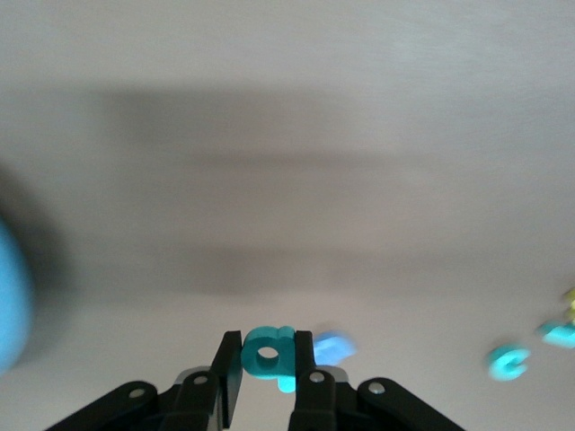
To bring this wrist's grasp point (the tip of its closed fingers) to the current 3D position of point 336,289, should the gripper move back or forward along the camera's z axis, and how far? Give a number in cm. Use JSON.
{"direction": "forward", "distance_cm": 7.2}

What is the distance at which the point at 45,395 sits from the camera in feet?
0.928

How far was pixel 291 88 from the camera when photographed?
18.7 centimetres

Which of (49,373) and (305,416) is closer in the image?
(305,416)

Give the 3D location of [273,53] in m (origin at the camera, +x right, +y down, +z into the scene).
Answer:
(-0.009, -0.086, 0.180)

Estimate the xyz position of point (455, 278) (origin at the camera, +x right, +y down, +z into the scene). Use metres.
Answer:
(0.110, 0.040, 0.231)

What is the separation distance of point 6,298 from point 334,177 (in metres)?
0.215

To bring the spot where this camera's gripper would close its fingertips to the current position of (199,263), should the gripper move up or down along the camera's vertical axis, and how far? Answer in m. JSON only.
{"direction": "up", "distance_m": 0.033}

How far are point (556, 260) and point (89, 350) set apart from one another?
336 millimetres

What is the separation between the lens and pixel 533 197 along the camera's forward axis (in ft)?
0.680

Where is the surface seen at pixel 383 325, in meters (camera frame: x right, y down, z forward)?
(0.066, 0.075, 0.247)

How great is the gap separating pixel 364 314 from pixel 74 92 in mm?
226

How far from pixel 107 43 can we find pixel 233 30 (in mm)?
67

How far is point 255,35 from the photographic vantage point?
6.98 inches

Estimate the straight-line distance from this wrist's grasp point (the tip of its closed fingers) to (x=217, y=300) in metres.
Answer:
0.087

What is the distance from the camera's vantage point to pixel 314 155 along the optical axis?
20.1 cm

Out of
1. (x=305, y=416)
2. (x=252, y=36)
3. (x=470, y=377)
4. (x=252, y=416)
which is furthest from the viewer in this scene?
(x=252, y=416)

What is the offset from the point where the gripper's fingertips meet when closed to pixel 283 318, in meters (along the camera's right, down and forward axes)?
(0.005, 0.008, 0.082)

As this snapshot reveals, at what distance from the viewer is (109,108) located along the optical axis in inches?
7.60

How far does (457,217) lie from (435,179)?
0.099 ft

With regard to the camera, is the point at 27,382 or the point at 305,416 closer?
the point at 305,416

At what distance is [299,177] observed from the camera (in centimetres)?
20.6

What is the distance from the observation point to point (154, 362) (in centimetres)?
26.6

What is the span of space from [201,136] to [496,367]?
10.29 inches

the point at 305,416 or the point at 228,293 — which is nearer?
the point at 305,416

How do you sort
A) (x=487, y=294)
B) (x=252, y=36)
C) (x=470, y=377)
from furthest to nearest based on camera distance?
(x=470, y=377), (x=487, y=294), (x=252, y=36)

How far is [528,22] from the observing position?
0.172 m
